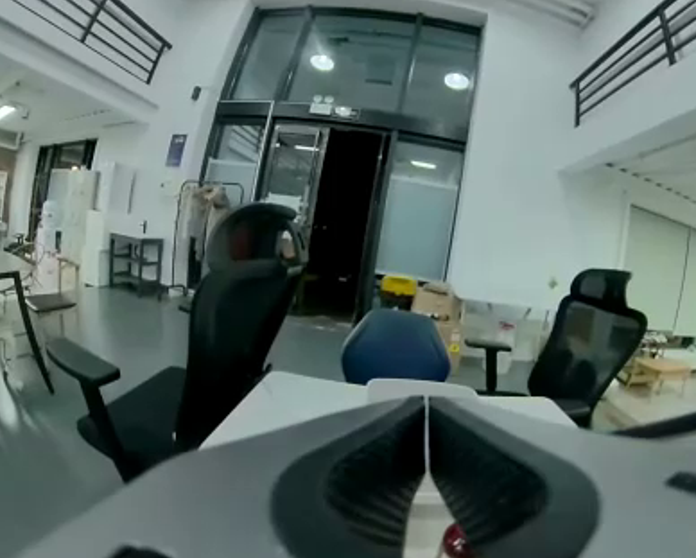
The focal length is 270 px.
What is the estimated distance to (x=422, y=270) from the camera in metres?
3.31

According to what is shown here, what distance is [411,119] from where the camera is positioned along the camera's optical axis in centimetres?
301.8

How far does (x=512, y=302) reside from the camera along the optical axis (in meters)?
2.60

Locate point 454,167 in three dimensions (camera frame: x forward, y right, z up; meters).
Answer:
(3.076, 1.296, 1.430)

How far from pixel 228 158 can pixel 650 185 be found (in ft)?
19.83

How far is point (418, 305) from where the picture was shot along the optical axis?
8.790 ft

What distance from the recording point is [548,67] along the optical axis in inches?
91.09

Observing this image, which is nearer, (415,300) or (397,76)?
(415,300)

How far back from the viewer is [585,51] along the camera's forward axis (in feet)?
6.43

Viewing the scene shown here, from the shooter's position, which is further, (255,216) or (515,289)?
(515,289)

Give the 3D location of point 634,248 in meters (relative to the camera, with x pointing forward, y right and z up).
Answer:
(2.376, 3.855, 0.395)

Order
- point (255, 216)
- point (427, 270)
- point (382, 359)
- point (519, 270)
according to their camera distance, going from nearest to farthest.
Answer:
point (255, 216), point (382, 359), point (519, 270), point (427, 270)

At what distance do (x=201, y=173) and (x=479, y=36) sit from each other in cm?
435.0

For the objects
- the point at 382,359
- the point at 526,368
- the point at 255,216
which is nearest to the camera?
the point at 255,216

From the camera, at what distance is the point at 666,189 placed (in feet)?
6.76

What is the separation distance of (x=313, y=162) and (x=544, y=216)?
9.765ft

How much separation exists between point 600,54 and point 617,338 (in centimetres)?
363.5

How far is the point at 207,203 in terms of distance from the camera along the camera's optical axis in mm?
3145

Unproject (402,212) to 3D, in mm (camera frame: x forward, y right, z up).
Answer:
(3282, 660, 835)

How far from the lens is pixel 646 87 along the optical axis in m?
1.08

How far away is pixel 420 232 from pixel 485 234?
808 mm

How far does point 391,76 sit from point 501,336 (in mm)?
3579

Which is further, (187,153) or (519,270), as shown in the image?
(187,153)
